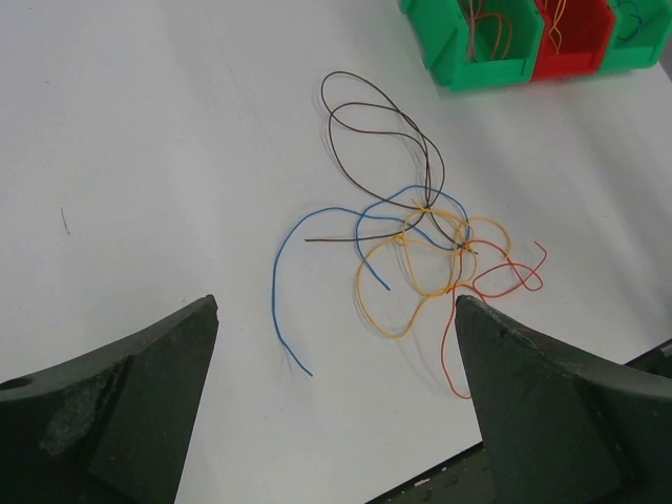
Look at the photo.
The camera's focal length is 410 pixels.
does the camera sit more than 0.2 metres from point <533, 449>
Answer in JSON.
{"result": false}
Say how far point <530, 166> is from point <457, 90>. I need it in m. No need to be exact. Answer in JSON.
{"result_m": 0.13}
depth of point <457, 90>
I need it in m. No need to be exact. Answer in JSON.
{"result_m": 0.49}
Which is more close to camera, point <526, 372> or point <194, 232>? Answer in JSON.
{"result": "point <526, 372>"}
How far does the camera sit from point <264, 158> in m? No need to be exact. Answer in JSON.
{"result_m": 0.42}
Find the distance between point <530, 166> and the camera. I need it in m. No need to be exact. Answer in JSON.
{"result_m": 0.51}
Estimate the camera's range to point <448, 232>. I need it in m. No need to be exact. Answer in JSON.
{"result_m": 0.45}
